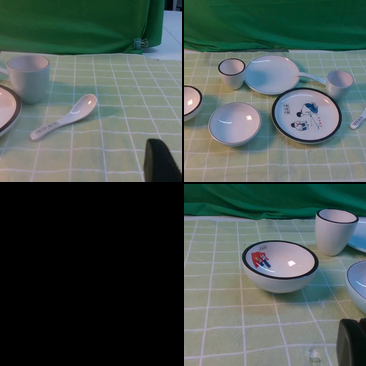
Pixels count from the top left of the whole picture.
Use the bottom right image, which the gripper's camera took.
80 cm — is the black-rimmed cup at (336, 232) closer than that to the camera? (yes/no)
yes
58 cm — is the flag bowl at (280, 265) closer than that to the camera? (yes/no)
yes
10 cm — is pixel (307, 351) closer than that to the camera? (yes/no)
no
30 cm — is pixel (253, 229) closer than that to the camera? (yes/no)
no
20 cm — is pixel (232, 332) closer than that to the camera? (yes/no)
no
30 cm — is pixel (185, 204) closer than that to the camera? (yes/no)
no
